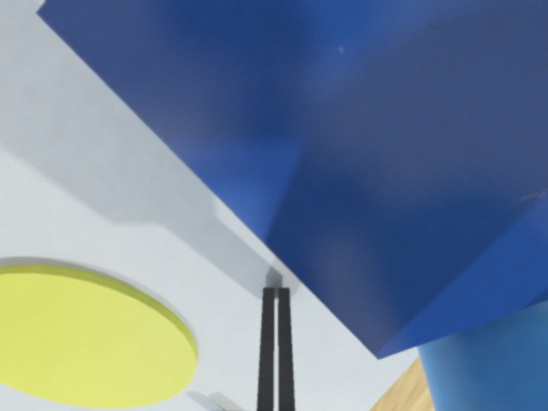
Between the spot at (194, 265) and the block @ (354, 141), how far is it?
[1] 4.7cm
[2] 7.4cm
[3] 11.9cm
2
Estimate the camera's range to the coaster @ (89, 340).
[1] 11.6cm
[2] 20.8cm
1
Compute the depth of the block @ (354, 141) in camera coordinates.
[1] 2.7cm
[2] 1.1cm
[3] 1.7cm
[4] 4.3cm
4
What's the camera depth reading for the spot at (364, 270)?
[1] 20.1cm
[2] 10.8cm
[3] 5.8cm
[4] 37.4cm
3
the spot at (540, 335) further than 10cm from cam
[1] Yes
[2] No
2
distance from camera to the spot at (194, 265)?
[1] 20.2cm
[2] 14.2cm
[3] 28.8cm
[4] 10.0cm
4
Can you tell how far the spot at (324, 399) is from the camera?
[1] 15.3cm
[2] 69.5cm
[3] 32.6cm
1
